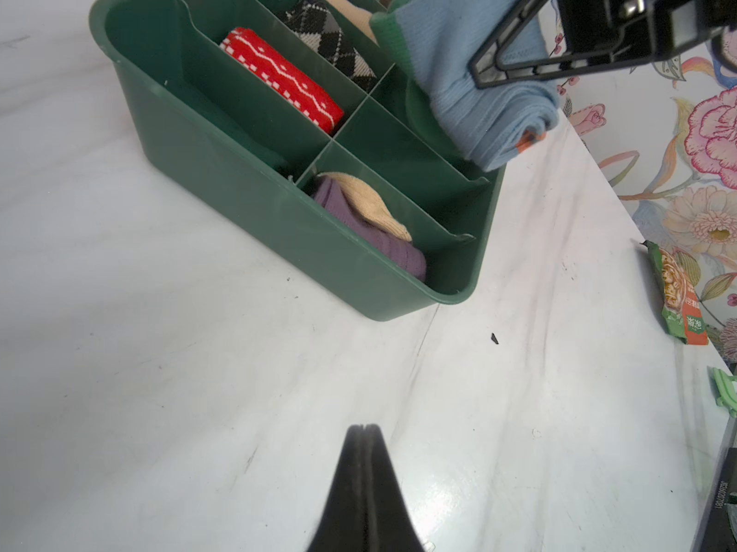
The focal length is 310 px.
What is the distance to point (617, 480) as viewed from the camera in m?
0.30

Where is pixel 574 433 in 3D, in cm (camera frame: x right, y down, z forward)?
(19.6, 13.9, 29.9)

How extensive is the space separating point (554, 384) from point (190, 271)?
33.4 centimetres

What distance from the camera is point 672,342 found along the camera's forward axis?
1.461 feet

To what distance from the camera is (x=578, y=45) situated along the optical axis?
167 millimetres

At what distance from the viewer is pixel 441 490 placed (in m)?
0.22

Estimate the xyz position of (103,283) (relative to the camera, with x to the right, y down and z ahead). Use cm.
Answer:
(-15.2, 0.4, 17.5)

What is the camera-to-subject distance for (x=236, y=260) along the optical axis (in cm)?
21.3

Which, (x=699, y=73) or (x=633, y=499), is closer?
(x=633, y=499)

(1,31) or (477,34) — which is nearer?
(477,34)

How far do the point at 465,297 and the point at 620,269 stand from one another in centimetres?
41.5

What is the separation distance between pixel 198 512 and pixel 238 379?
0.06m

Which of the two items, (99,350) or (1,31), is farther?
(1,31)

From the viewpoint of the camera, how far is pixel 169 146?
0.17 metres

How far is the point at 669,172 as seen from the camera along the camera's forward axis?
53.8 cm

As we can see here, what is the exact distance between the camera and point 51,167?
18.3 centimetres

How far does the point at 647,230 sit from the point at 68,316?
80.9 centimetres

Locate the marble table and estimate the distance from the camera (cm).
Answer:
(119, 382), 16.4 cm
